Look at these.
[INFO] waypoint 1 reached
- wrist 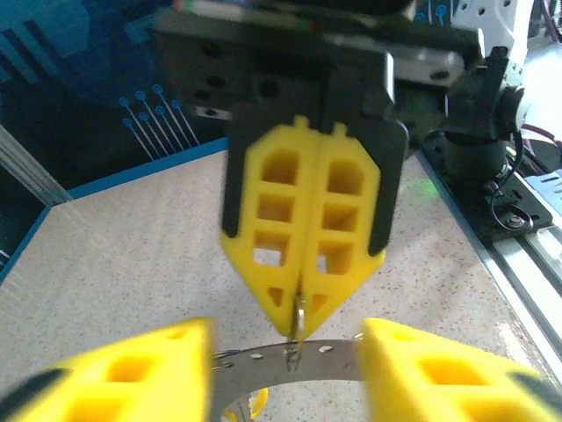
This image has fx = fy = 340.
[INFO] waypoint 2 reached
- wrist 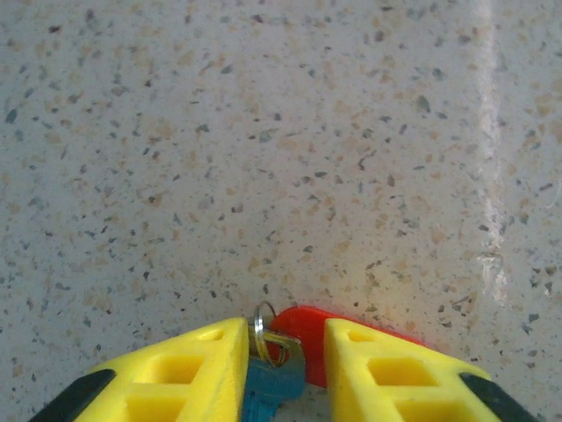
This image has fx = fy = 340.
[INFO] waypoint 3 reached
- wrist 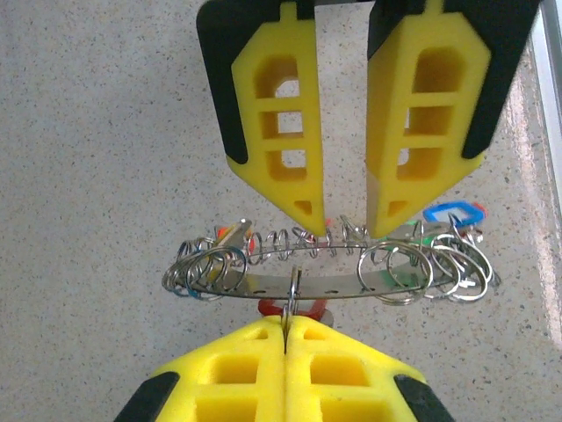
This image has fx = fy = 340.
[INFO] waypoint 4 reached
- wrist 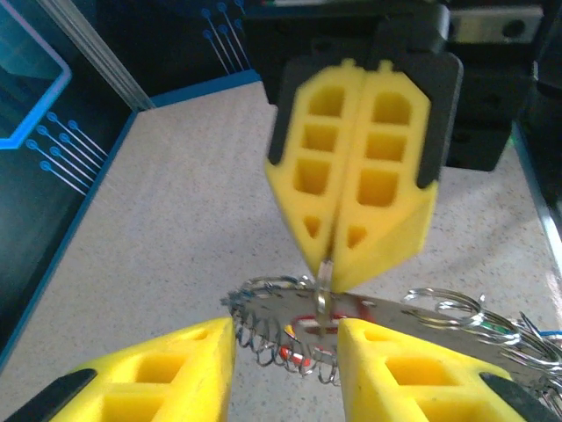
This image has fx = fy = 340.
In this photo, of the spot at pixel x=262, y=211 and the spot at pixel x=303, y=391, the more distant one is the spot at pixel x=262, y=211.
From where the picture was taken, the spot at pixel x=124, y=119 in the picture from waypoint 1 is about 27 inches away.
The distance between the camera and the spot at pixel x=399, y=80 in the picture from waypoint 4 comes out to 4 inches.
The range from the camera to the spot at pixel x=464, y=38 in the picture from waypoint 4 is 4 inches.
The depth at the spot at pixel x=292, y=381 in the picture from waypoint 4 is 14 inches.
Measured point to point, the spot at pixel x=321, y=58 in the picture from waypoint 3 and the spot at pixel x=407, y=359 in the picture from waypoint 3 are 11 inches apart.
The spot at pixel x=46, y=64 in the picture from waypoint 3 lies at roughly 17 inches from the camera.
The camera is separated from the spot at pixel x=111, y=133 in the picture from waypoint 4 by 31 inches.
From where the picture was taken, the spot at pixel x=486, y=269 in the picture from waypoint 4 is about 13 inches away.
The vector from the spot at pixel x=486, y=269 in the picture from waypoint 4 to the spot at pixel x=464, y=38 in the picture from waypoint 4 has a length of 11 inches.
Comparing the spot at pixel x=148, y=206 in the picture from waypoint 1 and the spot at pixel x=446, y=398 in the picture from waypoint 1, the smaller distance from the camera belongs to the spot at pixel x=446, y=398 in the picture from waypoint 1.
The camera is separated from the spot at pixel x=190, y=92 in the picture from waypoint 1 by 5 inches.
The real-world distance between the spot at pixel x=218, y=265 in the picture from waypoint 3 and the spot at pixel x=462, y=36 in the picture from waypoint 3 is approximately 4 inches.
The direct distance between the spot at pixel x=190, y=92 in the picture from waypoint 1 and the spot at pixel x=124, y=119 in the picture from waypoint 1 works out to 25 inches.
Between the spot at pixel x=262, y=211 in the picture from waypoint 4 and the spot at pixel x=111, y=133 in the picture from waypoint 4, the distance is 20 inches.
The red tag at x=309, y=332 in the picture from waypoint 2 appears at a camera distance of 4 inches.
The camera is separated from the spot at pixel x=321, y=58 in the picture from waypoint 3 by 13 inches.
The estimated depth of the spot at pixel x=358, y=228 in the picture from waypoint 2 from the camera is 4 inches.
